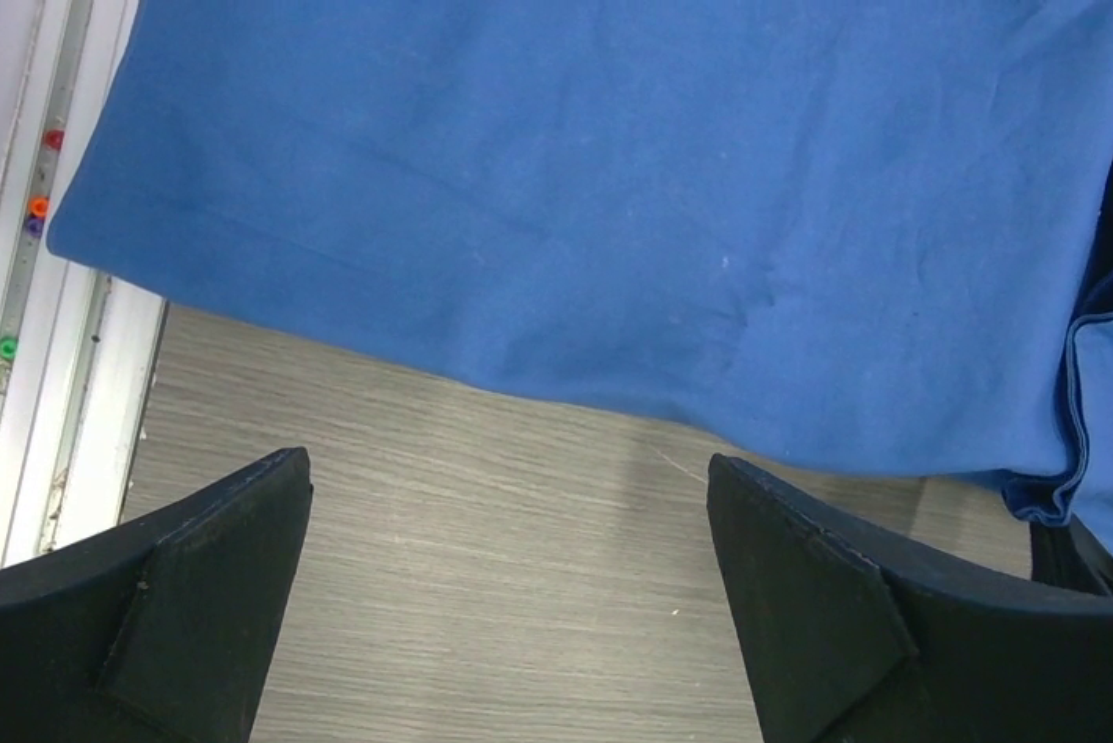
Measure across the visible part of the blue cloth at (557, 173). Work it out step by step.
Real size ≈ 43.7 cm
Edge pixels: (108, 101), (1086, 258)
Size in pixels = √((1086 − 108)² + (258 − 101)²) = 991 px
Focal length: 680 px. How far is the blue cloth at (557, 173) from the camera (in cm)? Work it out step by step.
Distance from the camera = focal length × real size / size in pixels = 680 × 43.7 / 991 = 30.0 cm
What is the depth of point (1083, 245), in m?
0.318
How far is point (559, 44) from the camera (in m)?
0.308
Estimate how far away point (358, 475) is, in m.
0.306
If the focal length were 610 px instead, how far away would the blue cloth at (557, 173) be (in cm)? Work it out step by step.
Distance from the camera = focal length × real size / size in pixels = 610 × 43.7 / 991 = 26.9 cm
